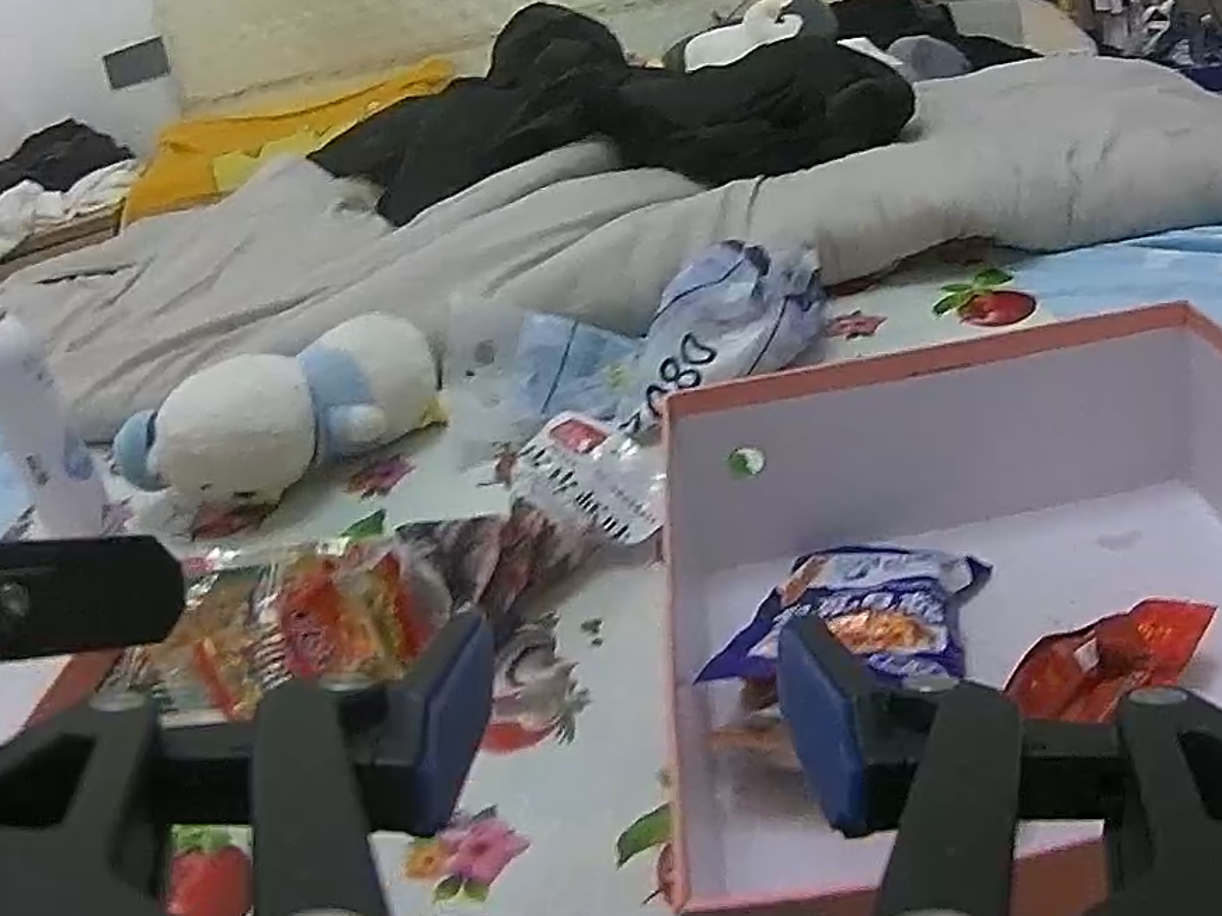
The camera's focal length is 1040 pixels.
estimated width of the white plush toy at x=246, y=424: 4.0 inches
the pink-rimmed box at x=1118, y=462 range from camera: 21.9 inches
